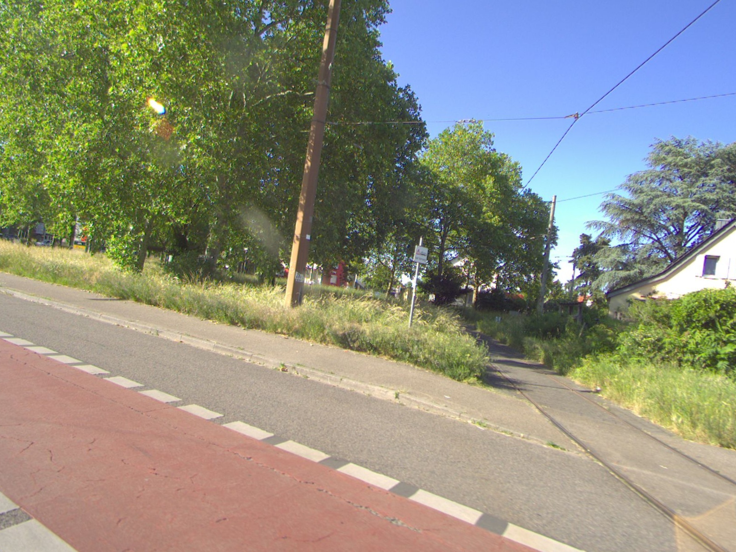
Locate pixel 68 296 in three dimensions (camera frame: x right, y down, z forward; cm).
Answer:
(-923, 59, 1393)

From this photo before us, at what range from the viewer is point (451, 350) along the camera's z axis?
9.06 metres

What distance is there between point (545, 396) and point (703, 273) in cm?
2554

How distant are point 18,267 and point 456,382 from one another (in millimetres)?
18694

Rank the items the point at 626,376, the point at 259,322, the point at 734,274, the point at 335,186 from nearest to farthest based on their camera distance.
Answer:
the point at 626,376, the point at 259,322, the point at 335,186, the point at 734,274

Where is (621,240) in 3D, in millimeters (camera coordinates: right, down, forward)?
(24206, -3263, 43633)

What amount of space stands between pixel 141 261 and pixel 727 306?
2635 cm

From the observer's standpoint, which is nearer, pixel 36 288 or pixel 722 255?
pixel 36 288

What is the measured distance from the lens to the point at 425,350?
30.4 ft

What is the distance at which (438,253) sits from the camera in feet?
178

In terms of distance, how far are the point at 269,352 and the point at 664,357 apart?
31.4 ft

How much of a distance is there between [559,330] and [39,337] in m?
16.0

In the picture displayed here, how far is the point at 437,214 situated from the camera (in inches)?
1636

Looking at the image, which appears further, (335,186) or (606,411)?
(335,186)

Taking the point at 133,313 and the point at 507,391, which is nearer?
the point at 507,391

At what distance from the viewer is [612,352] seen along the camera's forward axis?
12601mm

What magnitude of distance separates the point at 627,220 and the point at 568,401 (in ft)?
119

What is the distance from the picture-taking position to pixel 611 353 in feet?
42.1

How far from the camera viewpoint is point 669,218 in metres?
36.0

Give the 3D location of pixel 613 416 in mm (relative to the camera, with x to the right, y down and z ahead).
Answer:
(4356, 2396, 8019)

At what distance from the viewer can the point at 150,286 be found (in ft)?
46.1

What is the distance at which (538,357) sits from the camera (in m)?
15.2

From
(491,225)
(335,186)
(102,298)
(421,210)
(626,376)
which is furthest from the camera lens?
(421,210)
